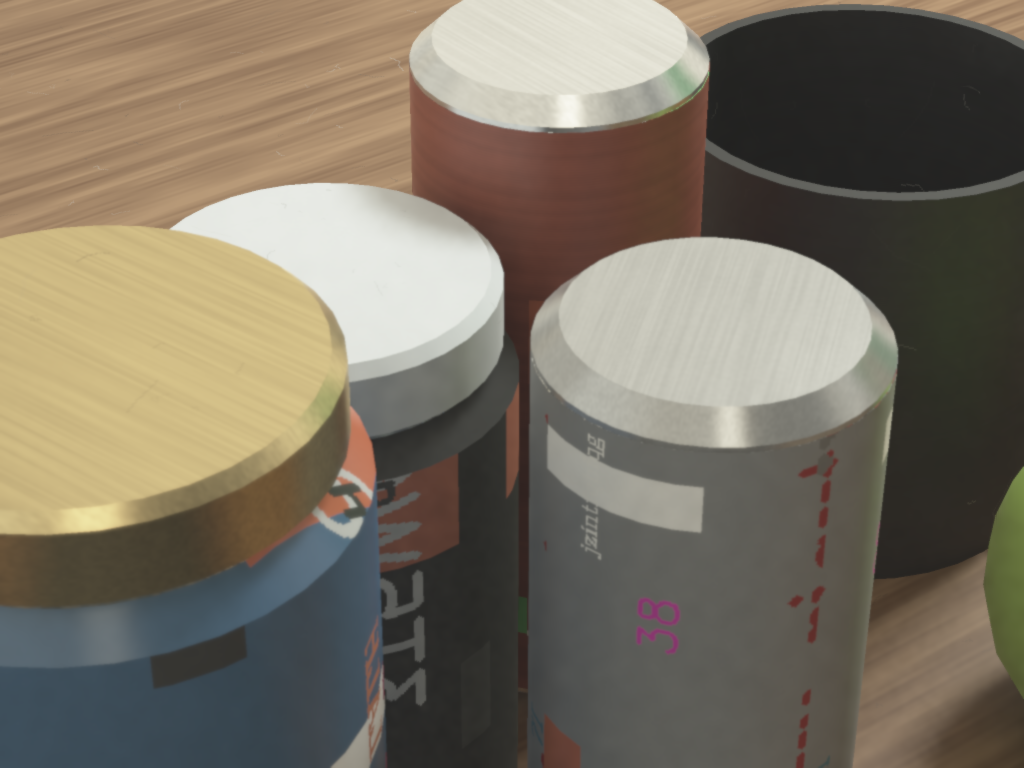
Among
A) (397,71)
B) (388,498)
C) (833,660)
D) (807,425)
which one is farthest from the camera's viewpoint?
(397,71)

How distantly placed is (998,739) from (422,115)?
16.8 cm

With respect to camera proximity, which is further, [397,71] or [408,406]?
[397,71]

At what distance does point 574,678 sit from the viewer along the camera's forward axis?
0.358 meters

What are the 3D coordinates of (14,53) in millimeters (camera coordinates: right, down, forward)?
(-149, -99, 710)

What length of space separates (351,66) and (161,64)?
0.185 ft

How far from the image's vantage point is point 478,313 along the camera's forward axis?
38.1 cm

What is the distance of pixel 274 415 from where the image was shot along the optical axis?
29.6 cm

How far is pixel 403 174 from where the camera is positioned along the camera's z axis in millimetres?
650

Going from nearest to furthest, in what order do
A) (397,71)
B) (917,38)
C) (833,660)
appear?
(833,660) < (917,38) < (397,71)

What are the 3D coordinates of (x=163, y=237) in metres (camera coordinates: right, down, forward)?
(-0.049, -0.020, 0.332)

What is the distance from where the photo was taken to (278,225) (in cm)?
40.3

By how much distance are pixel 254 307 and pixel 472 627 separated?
0.107m

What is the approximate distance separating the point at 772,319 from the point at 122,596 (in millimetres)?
107

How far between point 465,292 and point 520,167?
3.0cm

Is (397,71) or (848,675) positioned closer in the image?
(848,675)

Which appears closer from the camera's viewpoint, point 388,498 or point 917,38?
point 388,498

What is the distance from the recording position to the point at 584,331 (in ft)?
1.113

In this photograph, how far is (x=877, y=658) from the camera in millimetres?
484

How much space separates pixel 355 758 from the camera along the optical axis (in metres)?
0.327

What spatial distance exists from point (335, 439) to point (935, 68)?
26.1 cm

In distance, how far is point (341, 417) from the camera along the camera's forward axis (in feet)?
1.004

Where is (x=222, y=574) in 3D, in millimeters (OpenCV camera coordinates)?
(-36, 24, 295)
